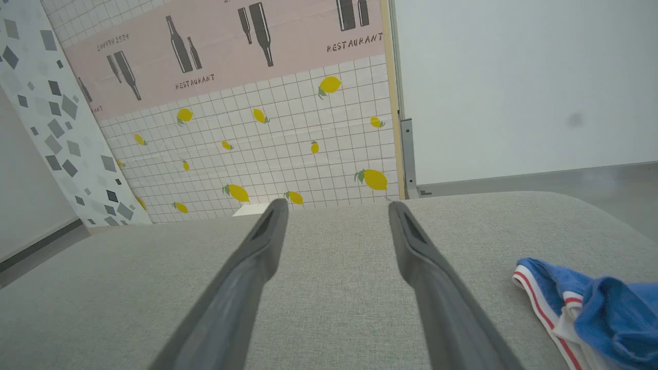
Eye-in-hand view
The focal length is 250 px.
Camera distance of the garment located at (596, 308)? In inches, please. Around 6.4 in.
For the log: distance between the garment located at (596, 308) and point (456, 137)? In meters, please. The distance is about 0.947 m.
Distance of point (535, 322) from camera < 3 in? No.
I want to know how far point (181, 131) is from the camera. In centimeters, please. It's 102.6 cm away.
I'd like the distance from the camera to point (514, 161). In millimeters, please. Looks like 1003 mm.
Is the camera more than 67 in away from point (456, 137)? No.
